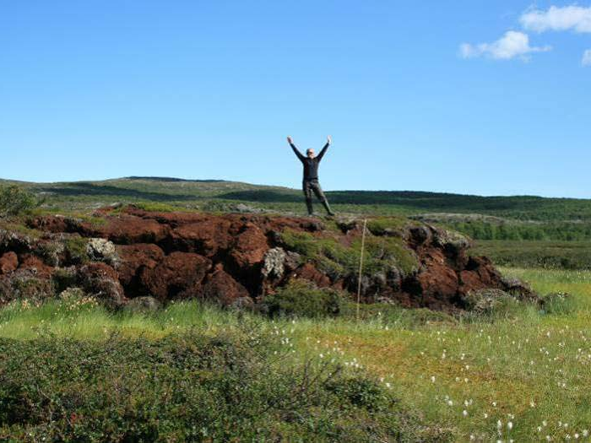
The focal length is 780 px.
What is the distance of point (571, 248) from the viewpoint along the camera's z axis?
55.6 meters

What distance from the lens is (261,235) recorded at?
1748 cm

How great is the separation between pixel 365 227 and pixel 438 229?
6.49ft

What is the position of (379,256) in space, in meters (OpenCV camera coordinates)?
(1.95, 0.83, 18.24)

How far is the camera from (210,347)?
951 centimetres

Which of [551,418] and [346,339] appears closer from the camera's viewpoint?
[551,418]

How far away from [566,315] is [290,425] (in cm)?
1223

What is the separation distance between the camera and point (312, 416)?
25.0ft

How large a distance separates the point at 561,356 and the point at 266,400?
22.2 feet

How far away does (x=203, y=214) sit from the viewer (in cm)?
1890

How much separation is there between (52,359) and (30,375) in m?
0.55

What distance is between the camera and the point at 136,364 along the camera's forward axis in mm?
8693

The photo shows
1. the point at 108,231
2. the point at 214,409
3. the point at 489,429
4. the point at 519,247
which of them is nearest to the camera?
the point at 214,409

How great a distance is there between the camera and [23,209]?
699 inches

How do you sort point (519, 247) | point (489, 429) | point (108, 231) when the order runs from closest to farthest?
point (489, 429), point (108, 231), point (519, 247)

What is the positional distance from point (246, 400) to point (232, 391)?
238 millimetres

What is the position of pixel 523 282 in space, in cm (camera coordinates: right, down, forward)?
(585, 156, 2011)

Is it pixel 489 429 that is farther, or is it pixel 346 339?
pixel 346 339

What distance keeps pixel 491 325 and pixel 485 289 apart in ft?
10.6

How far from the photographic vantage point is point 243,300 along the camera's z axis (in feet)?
50.8

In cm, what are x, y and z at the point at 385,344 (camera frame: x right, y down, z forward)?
(144, 198, 1256)

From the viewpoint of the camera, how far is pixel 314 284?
16.2 meters

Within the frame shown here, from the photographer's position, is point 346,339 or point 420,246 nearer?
point 346,339
